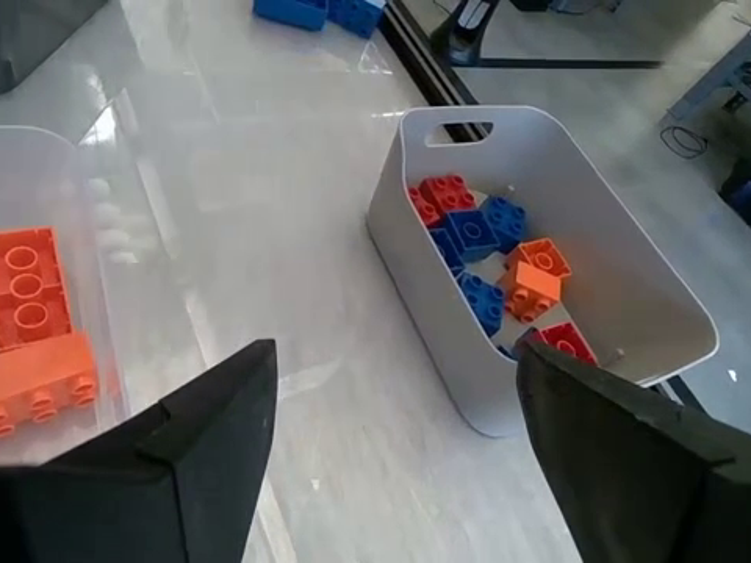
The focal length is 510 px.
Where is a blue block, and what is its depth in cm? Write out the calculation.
Location: (465, 224)
Endpoints: (458, 212), (484, 256)
Size in pixels = √((484 - 458)² + (256 - 212)²) = 51 px
True size ≈ 3.6 cm
Depth = focal length · true size / size in pixels = 510 · 3.6 / 51 = 36.0 cm
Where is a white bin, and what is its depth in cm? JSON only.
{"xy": [643, 319], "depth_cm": 32.1}
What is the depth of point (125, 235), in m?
0.293
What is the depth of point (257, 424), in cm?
8.9
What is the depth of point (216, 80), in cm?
39.1
